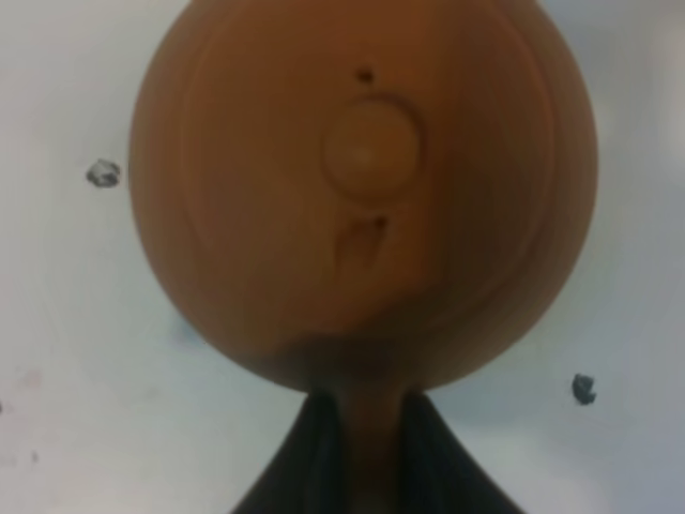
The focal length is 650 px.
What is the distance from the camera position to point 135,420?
0.591 ft

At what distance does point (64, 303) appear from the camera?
0.179 m

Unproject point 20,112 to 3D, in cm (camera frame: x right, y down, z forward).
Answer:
(-8.8, -4.0, 17.9)

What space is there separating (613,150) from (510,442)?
92 millimetres

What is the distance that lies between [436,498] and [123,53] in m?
0.150

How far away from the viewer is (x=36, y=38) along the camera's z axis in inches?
7.11

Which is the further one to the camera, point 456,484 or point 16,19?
point 16,19

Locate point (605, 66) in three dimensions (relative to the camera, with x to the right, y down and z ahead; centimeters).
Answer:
(7.8, -5.7, 19.8)

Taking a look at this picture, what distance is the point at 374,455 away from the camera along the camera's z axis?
0.104 metres

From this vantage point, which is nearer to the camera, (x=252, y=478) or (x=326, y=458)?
(x=326, y=458)

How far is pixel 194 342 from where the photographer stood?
0.182m

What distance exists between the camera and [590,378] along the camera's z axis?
19.2 centimetres

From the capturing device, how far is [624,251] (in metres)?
0.195

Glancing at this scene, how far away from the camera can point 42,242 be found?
179 mm

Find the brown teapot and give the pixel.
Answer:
(364, 192)

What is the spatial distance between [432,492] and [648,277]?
0.453ft

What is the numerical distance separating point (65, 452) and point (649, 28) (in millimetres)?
208
